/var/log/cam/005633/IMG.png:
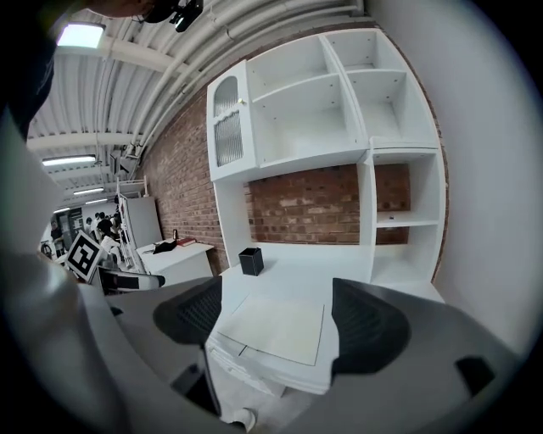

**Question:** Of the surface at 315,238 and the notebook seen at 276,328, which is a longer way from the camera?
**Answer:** The surface at 315,238

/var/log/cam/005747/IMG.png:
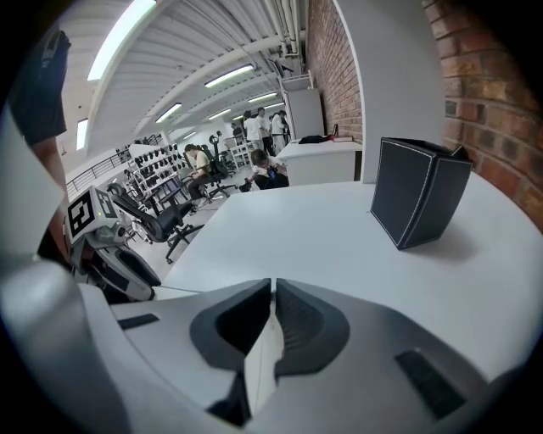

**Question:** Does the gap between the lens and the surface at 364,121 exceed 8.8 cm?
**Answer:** Yes

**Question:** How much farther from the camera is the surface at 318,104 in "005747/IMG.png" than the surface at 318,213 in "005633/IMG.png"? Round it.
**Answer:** 91 cm

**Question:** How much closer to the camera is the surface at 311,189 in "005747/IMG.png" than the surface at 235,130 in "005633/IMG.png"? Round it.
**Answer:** 23 cm

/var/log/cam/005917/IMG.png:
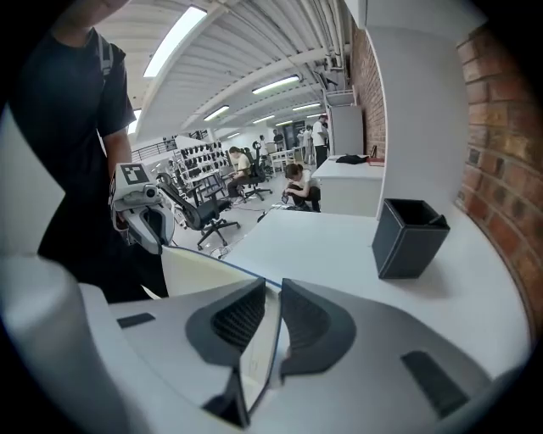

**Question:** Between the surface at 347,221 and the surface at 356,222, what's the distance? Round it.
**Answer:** 3 cm

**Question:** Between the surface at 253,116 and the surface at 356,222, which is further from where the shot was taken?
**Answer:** The surface at 253,116

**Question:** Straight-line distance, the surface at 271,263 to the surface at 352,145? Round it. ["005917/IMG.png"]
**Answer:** 245 cm

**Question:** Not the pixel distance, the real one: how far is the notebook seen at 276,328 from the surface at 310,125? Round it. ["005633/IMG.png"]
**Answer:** 90 cm

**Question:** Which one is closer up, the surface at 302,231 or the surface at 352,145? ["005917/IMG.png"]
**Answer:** The surface at 302,231

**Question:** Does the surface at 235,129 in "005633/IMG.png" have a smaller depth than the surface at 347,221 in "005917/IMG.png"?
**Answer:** No

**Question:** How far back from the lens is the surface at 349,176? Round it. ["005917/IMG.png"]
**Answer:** 78 cm

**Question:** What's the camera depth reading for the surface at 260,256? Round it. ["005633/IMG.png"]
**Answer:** 67 cm

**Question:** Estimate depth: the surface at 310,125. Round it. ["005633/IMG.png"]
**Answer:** 61 cm

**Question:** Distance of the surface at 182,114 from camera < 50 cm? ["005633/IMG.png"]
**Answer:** No

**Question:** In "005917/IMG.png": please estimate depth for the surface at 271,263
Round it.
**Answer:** 27 cm

